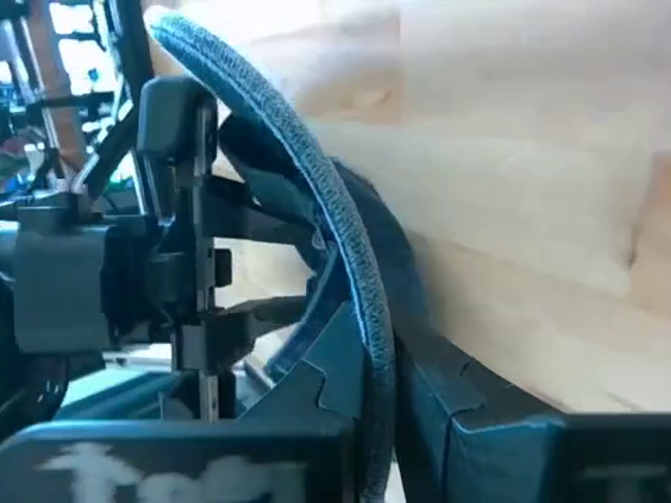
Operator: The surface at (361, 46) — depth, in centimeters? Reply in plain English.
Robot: The z-distance from the camera to the surface at (361, 46) is 19.8 centimeters.
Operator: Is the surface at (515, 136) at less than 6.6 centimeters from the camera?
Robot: No
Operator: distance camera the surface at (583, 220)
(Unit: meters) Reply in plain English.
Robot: The distance between the lens and the surface at (583, 220) is 0.137 meters.
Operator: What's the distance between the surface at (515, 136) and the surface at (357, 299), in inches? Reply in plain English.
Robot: The surface at (357, 299) lies at a distance from the surface at (515, 136) of about 3.8 inches.
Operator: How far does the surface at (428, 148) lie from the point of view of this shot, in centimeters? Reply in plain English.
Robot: The camera sees the surface at (428, 148) at a depth of 18.2 centimeters.
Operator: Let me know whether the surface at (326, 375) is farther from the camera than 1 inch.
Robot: Yes
